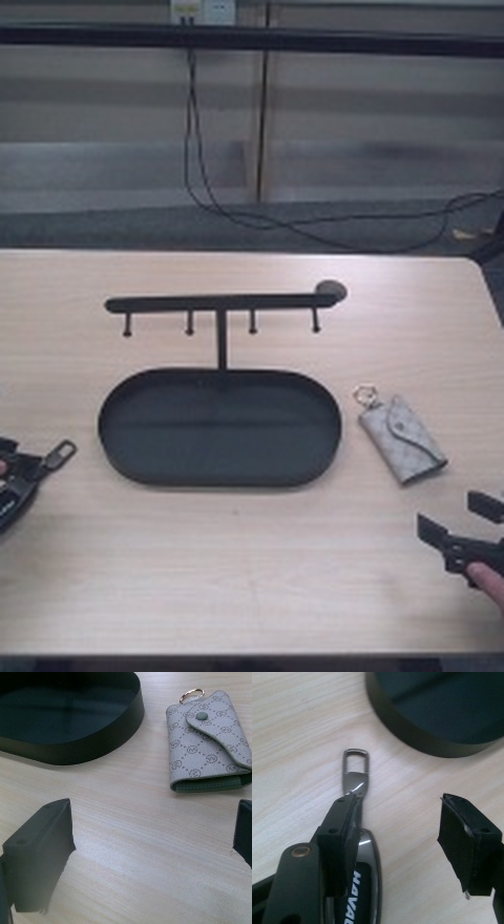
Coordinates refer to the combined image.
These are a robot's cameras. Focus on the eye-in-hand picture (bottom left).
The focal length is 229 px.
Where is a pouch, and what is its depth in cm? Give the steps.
Pixel: (207, 740)
Edges: (169, 744), (244, 739)
Size in the image = sqrt((244 - 169)**2 + (744 - 739)**2) = 75 px
True size ~ 6.0 cm
Distance = focal length * true size / size in the image = 229 * 6.0 / 75 = 18.3 cm
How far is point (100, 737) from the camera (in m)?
0.221
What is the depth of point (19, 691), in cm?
37.7
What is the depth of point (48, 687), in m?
0.361
